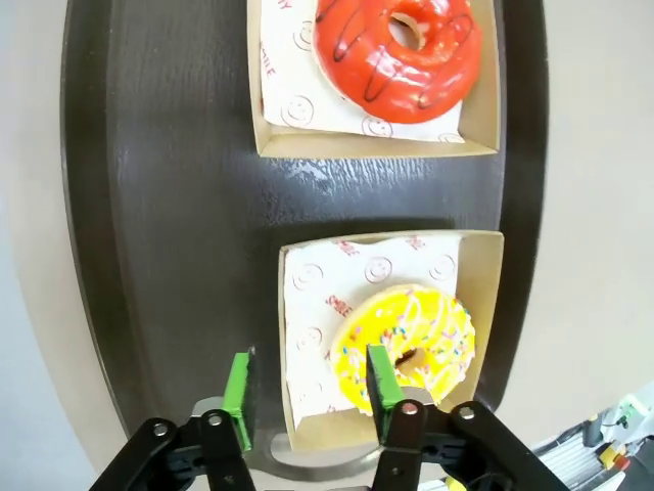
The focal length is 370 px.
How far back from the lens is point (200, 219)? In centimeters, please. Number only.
21.0
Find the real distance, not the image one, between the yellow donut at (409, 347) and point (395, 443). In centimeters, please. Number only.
13.9
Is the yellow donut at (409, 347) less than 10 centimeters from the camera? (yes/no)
No.
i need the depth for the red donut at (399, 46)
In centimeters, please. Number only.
15.7
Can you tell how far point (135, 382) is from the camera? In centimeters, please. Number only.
22.9
